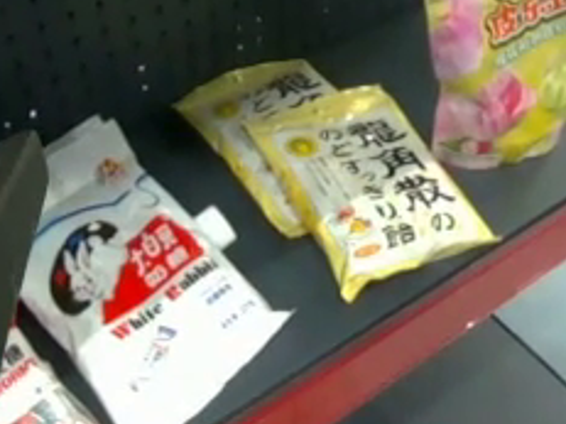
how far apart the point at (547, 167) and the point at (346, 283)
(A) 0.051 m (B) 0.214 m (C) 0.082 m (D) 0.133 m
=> (B)
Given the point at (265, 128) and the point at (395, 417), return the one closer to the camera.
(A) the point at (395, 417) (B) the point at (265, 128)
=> (B)
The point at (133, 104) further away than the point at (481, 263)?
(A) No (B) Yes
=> (B)
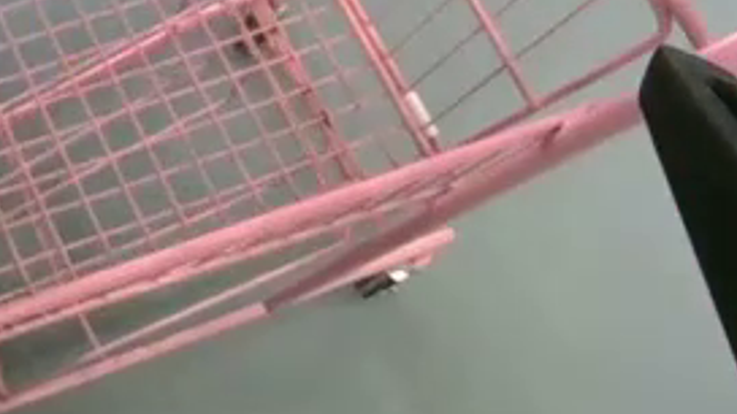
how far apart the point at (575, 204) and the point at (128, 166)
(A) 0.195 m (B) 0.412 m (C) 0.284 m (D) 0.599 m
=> (D)
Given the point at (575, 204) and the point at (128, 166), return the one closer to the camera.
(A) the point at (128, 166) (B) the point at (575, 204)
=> (A)
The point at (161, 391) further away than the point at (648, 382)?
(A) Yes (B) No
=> (B)
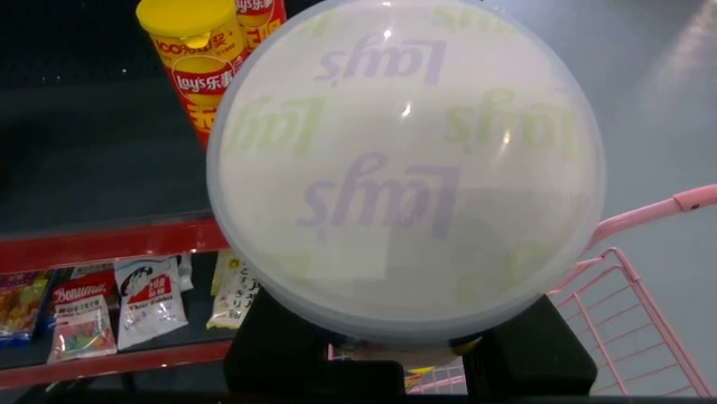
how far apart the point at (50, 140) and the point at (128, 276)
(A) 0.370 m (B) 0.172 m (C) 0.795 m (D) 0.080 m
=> (A)
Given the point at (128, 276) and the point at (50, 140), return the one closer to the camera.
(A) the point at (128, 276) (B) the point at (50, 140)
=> (B)
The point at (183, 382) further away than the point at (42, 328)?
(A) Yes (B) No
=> (A)
